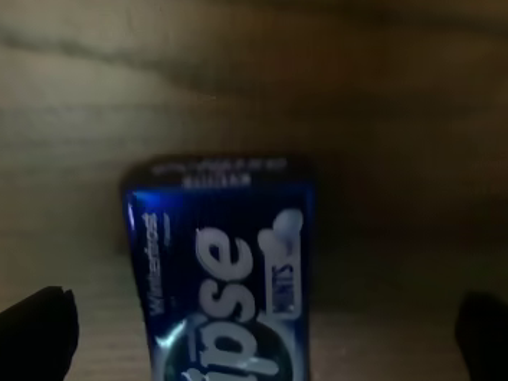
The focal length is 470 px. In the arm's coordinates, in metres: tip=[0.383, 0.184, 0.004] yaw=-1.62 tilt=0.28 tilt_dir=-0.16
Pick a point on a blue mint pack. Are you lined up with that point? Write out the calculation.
Blue mint pack: pixel (223, 273)
Going straight down, the gripper lands at: (273, 292)
Error right in the picture ≈ -0.010 m
Error up in the picture ≈ 0.008 m
Picture right, in the arm's axes = (cos(yaw), sin(yaw)) = (cos(-1.62), sin(-1.62)) = (-0.049, -0.999)
Picture up, in the arm's axes = (-sin(yaw), cos(yaw)) = (0.999, -0.049)
Move = error right × picture right + error up × picture up = -0.010 × (-0.049, -0.999) + 0.008 × (0.999, -0.049) = (0.008, 0.010) m
Target = tip + move = (0.383, 0.184) + (0.008, 0.010) = (0.391, 0.194) m
Distance to move = √(0.008² + 0.010²) = 0.013 m
Lined up (within 0.02 m)? 0.013 < 0.02, so yes
